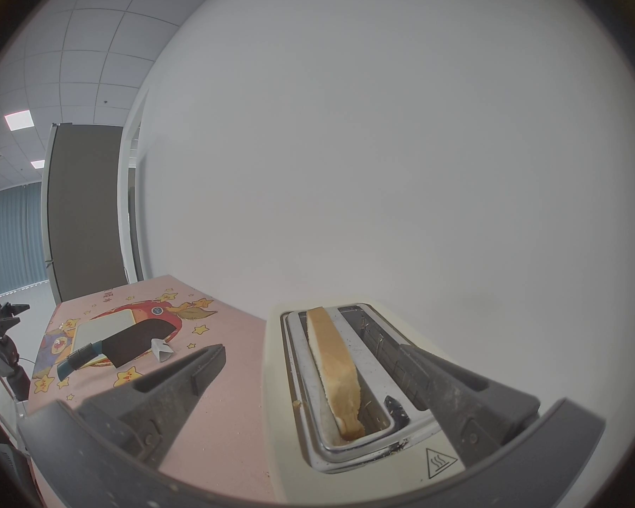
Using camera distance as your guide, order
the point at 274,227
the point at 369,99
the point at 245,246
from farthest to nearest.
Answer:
the point at 245,246 → the point at 274,227 → the point at 369,99

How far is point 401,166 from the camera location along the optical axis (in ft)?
0.820

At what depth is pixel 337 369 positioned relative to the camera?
0.230ft

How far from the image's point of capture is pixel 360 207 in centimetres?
29.0

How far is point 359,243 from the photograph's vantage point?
0.984ft

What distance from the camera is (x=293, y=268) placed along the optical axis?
0.373m

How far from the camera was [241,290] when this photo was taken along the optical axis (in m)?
0.473

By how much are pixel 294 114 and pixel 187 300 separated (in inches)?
24.64

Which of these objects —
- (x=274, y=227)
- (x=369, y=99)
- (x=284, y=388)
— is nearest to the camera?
(x=284, y=388)

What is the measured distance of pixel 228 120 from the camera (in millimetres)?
413

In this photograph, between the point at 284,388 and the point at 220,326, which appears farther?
the point at 220,326

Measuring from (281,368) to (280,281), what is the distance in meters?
0.297

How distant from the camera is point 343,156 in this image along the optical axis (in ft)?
0.952

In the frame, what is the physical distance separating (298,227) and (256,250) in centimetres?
13.3

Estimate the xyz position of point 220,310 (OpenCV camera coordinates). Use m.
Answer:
(-0.284, 0.165, 0.482)

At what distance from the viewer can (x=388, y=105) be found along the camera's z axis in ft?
0.782

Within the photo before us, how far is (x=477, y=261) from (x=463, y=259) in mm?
21

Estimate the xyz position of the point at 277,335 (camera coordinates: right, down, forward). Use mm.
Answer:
(-33, 69, 145)

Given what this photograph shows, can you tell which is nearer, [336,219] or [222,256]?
[336,219]

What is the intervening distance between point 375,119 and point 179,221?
0.755 m

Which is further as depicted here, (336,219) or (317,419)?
(336,219)

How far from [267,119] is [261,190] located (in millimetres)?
168

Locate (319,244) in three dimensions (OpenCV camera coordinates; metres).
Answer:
(0.004, -0.017, 0.337)
